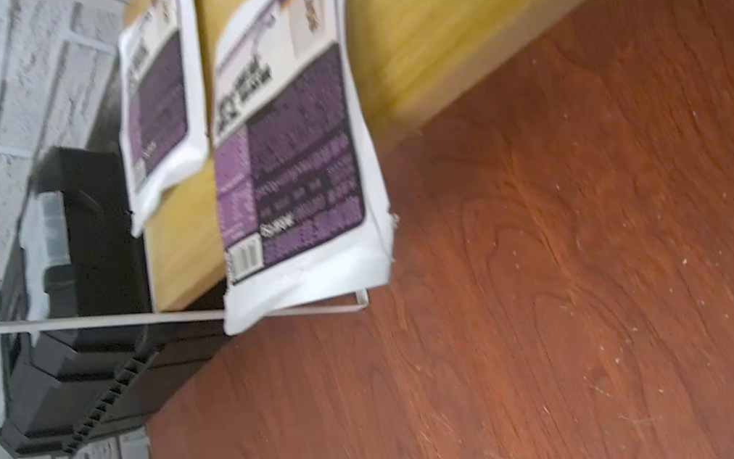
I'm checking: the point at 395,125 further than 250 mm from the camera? No.
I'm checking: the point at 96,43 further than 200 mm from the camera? Yes.
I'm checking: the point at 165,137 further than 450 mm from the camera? No.
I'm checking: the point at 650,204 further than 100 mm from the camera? Yes.
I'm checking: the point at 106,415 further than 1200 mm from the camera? No.
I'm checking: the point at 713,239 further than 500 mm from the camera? No.
